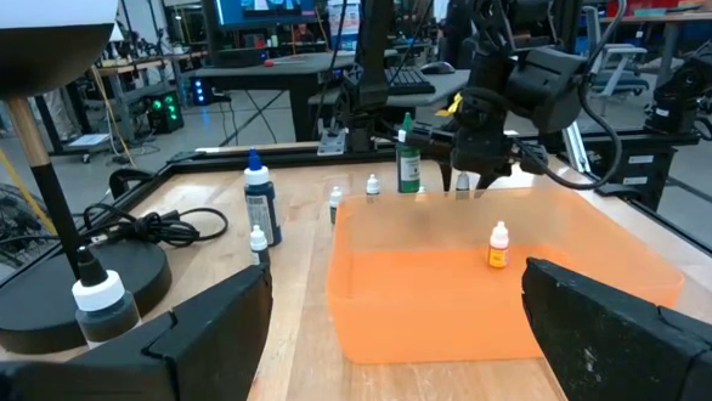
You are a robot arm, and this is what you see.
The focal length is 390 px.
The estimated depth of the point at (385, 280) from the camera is 395 millimetres.
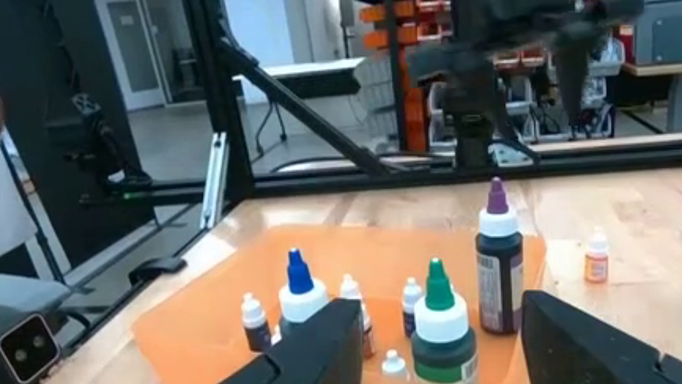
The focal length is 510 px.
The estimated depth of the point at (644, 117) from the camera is 2227 millimetres.
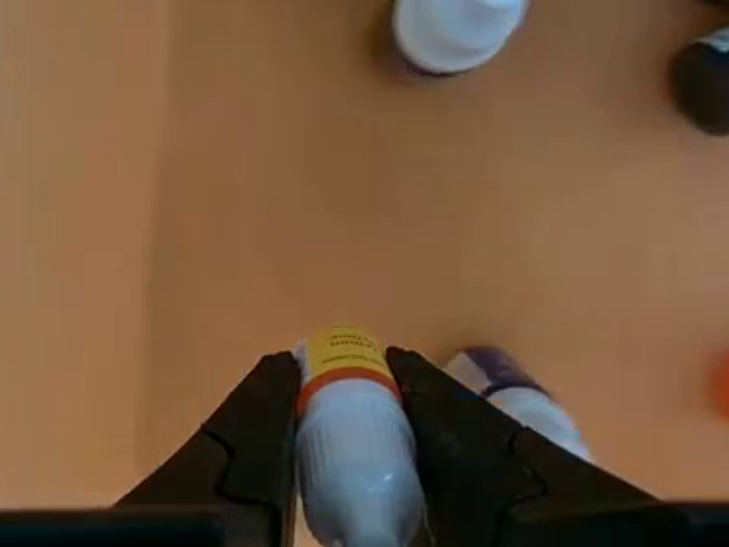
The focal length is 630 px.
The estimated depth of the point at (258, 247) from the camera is 138 millimetres.
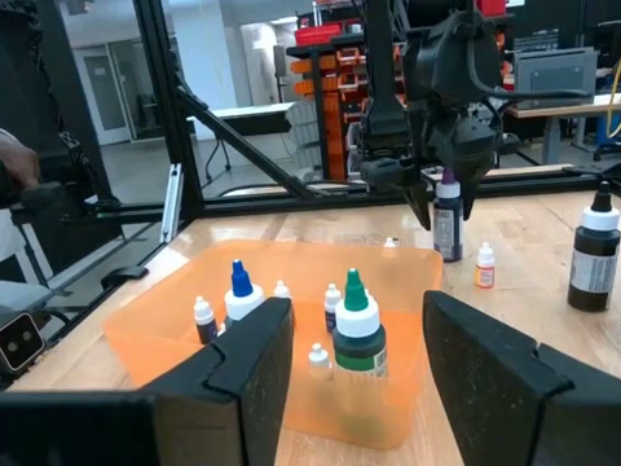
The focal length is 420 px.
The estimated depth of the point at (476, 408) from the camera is 77 millimetres.
